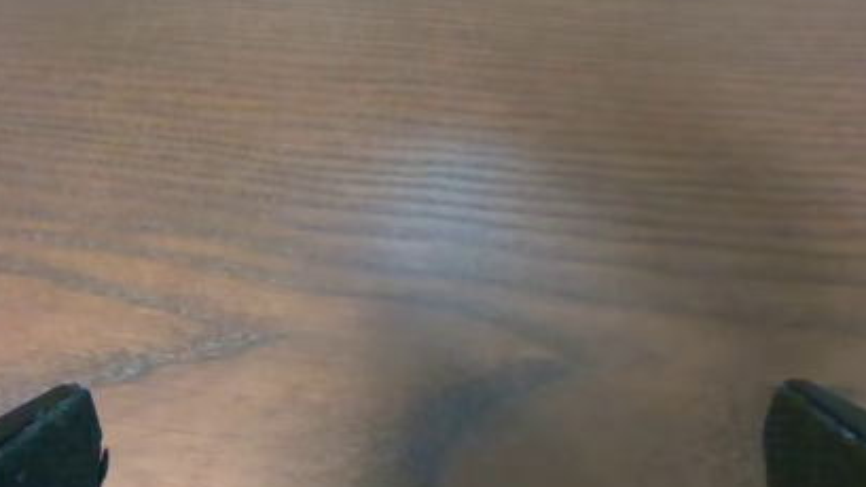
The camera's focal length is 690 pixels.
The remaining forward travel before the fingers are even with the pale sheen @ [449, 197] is 12.4 centimeters.
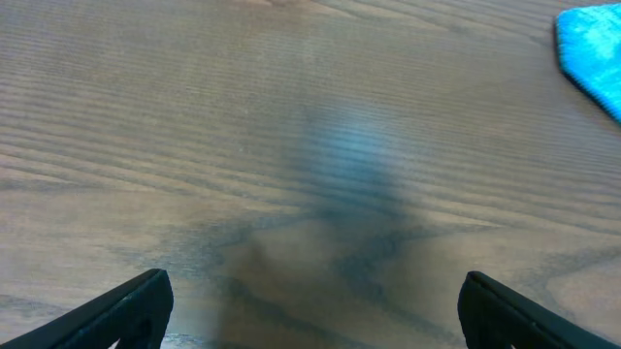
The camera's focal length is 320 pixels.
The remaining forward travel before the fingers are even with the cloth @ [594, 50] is 22.9 centimeters.
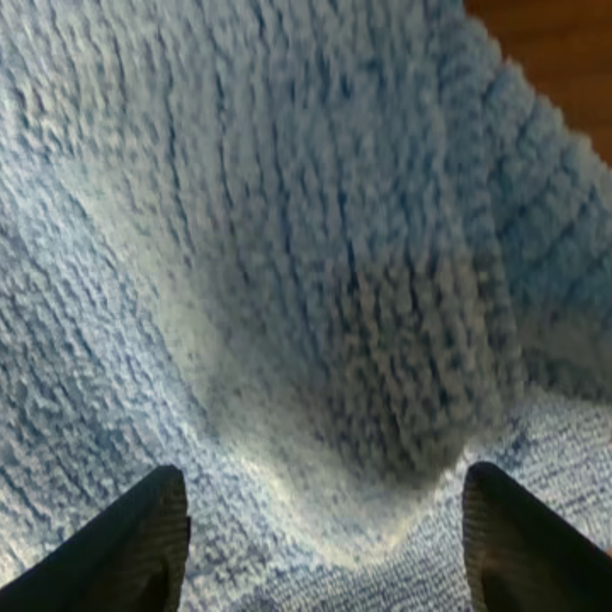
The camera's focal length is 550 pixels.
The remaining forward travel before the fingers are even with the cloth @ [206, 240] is 3.0 centimeters.
